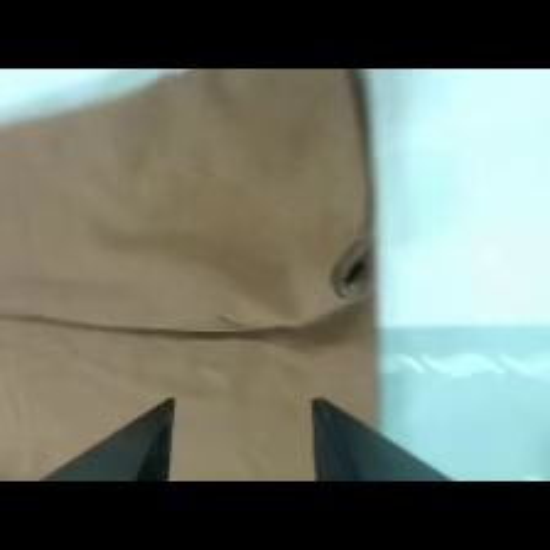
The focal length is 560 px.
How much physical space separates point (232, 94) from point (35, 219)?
0.20 m

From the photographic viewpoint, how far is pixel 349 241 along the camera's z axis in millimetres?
288

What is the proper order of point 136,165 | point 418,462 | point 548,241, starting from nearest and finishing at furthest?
point 418,462 → point 548,241 → point 136,165

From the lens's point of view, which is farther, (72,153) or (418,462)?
(72,153)

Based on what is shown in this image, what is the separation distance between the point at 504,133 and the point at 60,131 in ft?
0.93

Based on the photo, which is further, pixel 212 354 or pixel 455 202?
pixel 212 354

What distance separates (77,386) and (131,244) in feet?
0.45

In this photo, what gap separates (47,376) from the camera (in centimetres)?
45.5

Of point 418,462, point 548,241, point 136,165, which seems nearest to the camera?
point 418,462

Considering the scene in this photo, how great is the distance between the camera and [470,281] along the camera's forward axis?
0.26 metres

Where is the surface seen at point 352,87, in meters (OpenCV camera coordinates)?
(0.054, -0.103, 0.266)

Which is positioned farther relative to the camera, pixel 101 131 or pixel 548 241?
pixel 101 131

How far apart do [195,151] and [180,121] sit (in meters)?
0.02

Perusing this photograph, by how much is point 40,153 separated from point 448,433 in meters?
0.33

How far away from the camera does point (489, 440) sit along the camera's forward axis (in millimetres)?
275

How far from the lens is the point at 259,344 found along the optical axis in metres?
0.34

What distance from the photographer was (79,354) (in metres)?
0.44

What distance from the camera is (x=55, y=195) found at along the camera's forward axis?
1.354 ft

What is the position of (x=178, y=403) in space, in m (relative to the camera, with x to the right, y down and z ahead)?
(-0.043, 0.069, 0.396)

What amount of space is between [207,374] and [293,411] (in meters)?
0.07

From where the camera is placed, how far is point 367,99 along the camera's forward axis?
0.864ft

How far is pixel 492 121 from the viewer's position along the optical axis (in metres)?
0.24

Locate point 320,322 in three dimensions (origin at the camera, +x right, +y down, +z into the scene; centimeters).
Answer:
(4.5, 1.0, 31.2)
